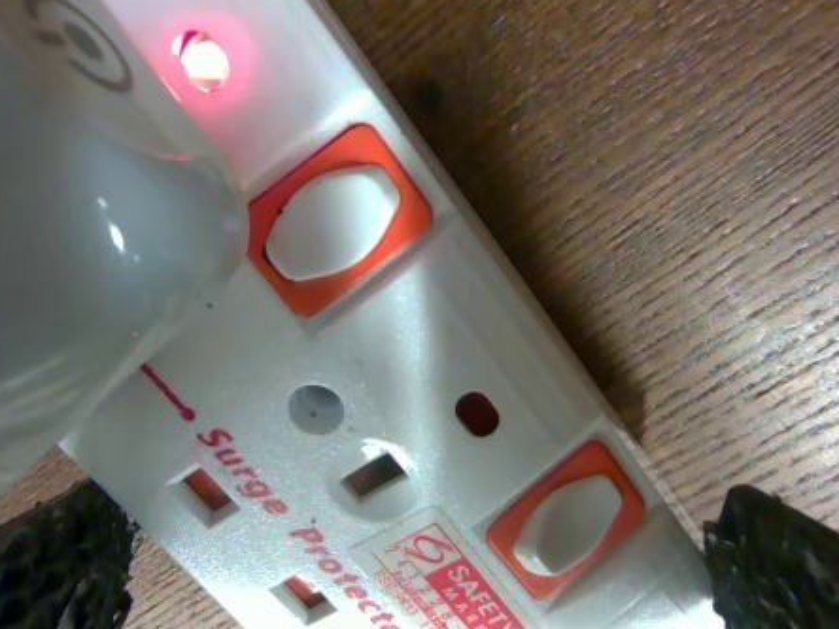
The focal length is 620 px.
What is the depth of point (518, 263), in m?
0.099
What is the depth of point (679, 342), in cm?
10.3
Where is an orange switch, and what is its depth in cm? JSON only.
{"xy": [575, 516], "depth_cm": 8.7}
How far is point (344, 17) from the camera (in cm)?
8.8
